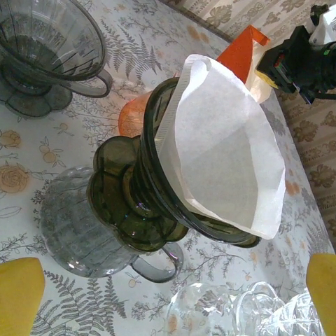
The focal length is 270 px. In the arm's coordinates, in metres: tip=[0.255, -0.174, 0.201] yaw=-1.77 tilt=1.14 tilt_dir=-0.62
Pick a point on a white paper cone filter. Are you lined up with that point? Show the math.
White paper cone filter: pixel (223, 147)
Spot straight below the gripper: (20, 301)
Error right in the image ≈ 0.073 m
Error up in the image ≈ 0.095 m
Image right, in the arm's axes = (cos(yaw), sin(yaw)) = (cos(-1.77), sin(-1.77)) = (-0.198, -0.980)
Image up, in the arm's axes = (-sin(yaw), cos(yaw)) = (0.980, -0.198)
Move = error right × image right + error up × image up = 0.073 × (-0.198, -0.980) + 0.095 × (0.980, -0.198) = (0.079, -0.090) m
Target = tip + move = (0.255, -0.174) + (0.079, -0.090) = (0.334, -0.264) m
Length of the move = √(0.079² + (-0.090)²) = 0.120 m
Lined up (within 0.02 m)? 0.120 ≥ 0.02, so no
